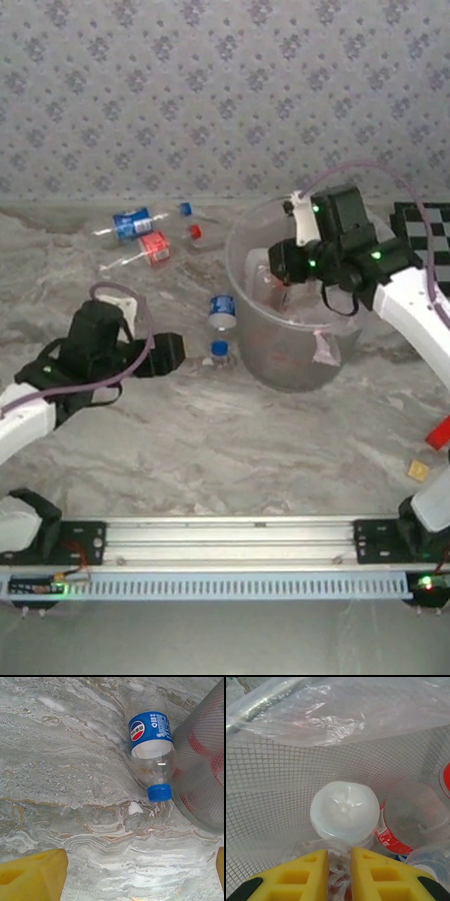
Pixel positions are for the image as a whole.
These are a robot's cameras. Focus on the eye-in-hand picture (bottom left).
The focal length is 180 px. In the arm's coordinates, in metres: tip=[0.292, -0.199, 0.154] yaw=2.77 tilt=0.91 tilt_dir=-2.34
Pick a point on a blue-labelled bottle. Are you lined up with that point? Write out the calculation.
Blue-labelled bottle: pixel (149, 730)
Going straight down, the gripper lands at: (87, 858)
Error right in the image ≈ 0.052 m
Error up in the image ≈ 0.153 m
Image right, in the arm's axes = (cos(yaw), sin(yaw)) = (cos(2.77), sin(2.77)) = (-0.932, 0.363)
Image up, in the arm's axes = (-sin(yaw), cos(yaw)) = (-0.363, -0.932)
Move = error right · image right + error up · image up = 0.052 · (-0.932, 0.363) + 0.153 · (-0.363, -0.932) = (-0.104, -0.124) m
Goal = tip + move = (0.292, -0.199) + (-0.104, -0.124) = (0.188, -0.323) m
Distance to move = √((-0.104)² + (-0.124)²) = 0.162 m
Lined up (within 0.02 m)? 0.162 ≥ 0.02, so no
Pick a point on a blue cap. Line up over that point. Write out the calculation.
Blue cap: pixel (159, 793)
Going straight down, the gripper lands at: (87, 858)
Error right in the image ≈ 0.074 m
Error up in the image ≈ 0.078 m
Image right, in the arm's axes = (cos(yaw), sin(yaw)) = (cos(2.77), sin(2.77)) = (-0.932, 0.363)
Image up, in the arm's axes = (-sin(yaw), cos(yaw)) = (-0.363, -0.932)
Move = error right · image right + error up · image up = 0.074 · (-0.932, 0.363) + 0.078 · (-0.363, -0.932) = (-0.097, -0.046) m
Goal = tip + move = (0.292, -0.199) + (-0.097, -0.046) = (0.195, -0.245) m
Distance to move = √((-0.097)² + (-0.046)²) = 0.107 m
Already lined up (within 0.02 m)? 0.107 ≥ 0.02, so no
